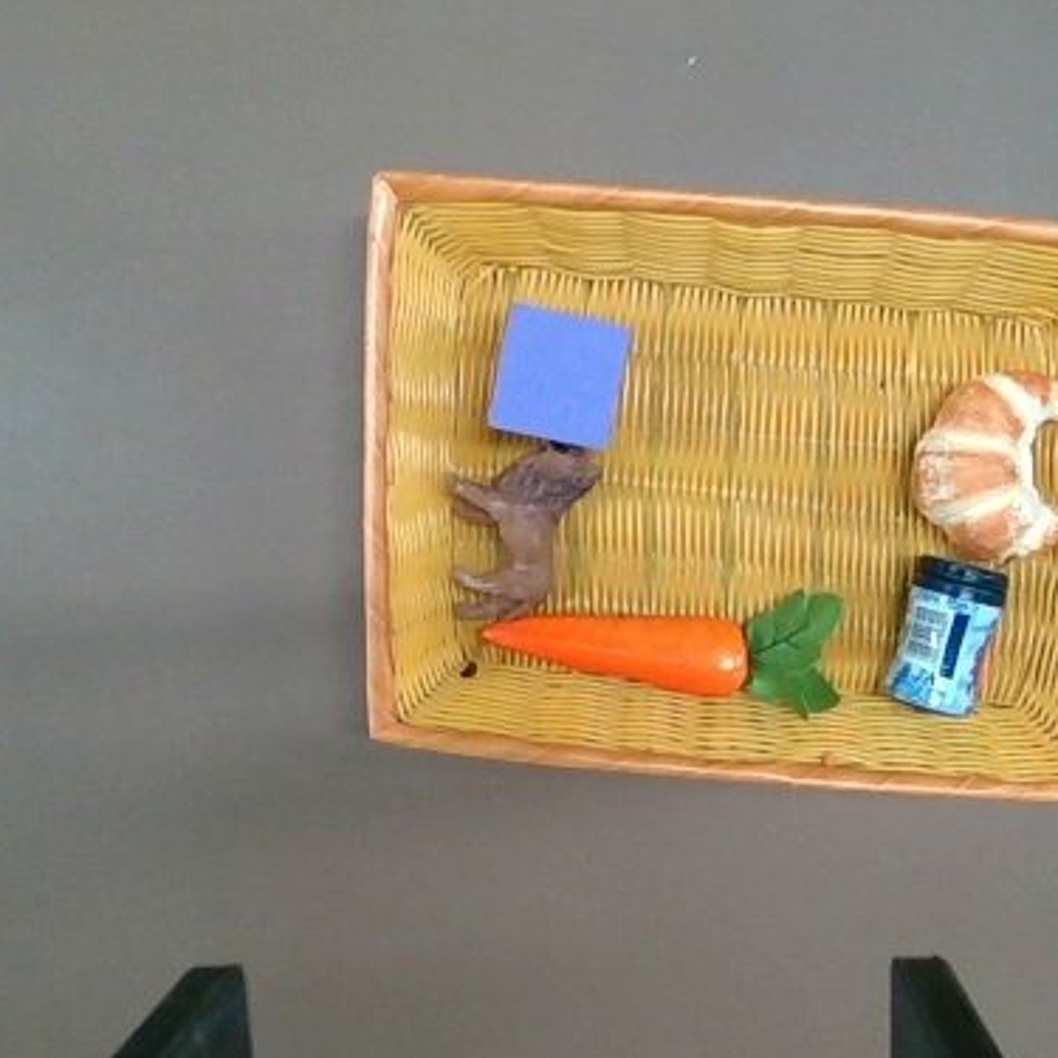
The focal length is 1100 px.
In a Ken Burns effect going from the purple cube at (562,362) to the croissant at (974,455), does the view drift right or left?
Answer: right
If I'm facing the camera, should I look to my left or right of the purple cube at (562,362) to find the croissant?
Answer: left
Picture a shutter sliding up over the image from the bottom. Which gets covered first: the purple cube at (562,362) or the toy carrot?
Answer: the toy carrot
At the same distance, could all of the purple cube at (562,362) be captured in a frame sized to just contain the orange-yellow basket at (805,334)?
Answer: yes
